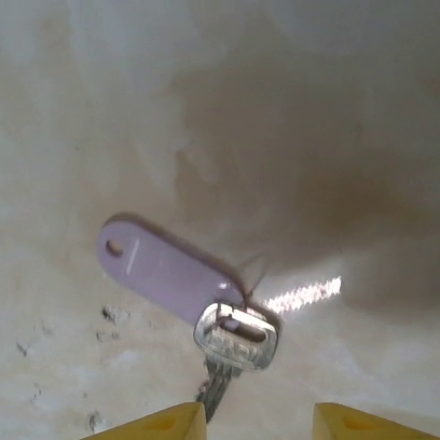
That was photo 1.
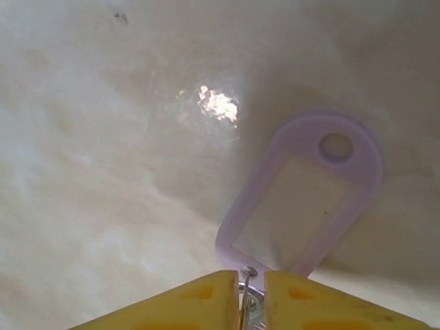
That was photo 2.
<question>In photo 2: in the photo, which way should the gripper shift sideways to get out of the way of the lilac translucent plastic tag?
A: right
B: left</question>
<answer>B</answer>
